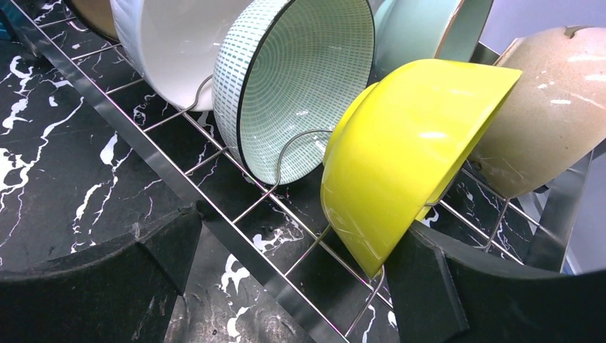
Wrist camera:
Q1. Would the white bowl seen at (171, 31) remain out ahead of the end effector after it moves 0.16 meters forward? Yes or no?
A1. no

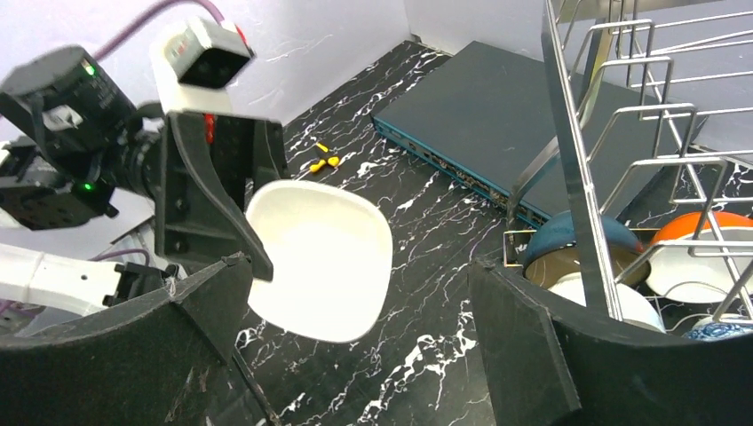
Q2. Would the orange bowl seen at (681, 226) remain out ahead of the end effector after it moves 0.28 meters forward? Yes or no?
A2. no

